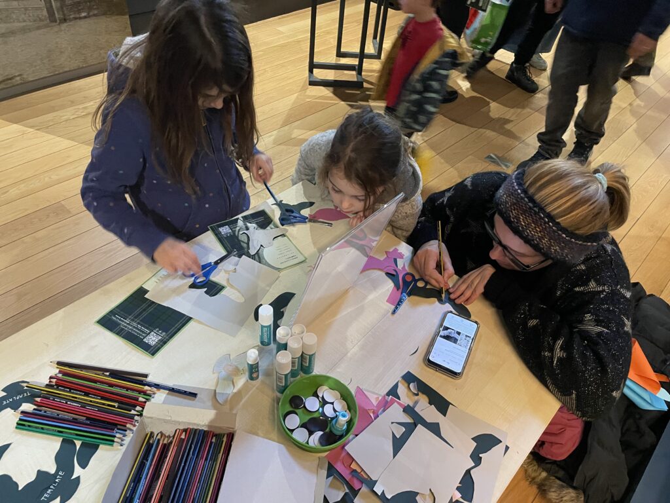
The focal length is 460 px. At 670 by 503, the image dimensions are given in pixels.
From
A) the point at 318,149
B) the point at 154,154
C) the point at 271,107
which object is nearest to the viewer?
the point at 154,154

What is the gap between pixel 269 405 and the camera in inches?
34.0

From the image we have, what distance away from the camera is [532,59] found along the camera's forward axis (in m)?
3.64

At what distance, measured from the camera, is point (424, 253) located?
1194 millimetres

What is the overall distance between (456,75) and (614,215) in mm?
2786

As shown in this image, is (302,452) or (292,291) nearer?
(302,452)

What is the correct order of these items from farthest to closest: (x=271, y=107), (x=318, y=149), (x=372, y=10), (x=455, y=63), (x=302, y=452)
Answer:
(x=372, y=10) → (x=271, y=107) → (x=455, y=63) → (x=318, y=149) → (x=302, y=452)

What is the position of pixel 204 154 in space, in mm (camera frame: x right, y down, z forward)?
(-331, -247, 1157)

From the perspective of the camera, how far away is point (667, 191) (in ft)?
8.95

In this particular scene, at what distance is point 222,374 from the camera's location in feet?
2.91

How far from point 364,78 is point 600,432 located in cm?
270

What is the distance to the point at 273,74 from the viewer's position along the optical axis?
3154 mm

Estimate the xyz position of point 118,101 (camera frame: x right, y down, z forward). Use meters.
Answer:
(-0.45, -0.31, 0.94)

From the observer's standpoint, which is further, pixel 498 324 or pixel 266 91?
pixel 266 91

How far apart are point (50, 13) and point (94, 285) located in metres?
1.79

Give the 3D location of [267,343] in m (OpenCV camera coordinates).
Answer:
(-0.14, 0.19, 0.93)

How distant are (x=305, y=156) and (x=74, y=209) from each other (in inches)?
51.7

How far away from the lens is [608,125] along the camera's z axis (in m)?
3.18

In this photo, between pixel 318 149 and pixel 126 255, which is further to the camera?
pixel 126 255

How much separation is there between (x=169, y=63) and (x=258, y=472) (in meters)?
0.74

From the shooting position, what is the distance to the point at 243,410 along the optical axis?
849 mm

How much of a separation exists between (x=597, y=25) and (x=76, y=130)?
2.65 meters

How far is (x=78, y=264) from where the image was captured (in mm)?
1905
